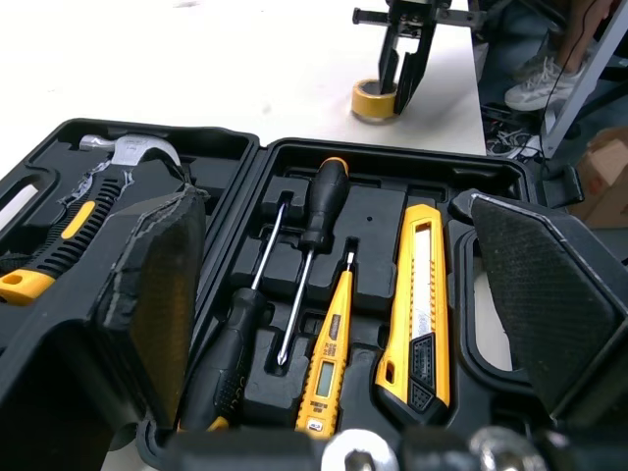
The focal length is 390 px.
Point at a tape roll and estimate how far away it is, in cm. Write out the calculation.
Location: (371, 105)
Edges: (353, 98), (394, 100)
Span in the image = sqrt((394 - 353)**2 + (100 - 98)**2) = 41 px
Actual span ~ 3.9 cm
Depth = focal length * actual span / span in the image = 390 * 3.9 / 41 = 37.1 cm
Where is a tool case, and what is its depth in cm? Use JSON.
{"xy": [245, 179], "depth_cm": 27.9}
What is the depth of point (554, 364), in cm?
6.8
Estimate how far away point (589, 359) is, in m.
0.061
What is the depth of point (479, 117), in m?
0.362
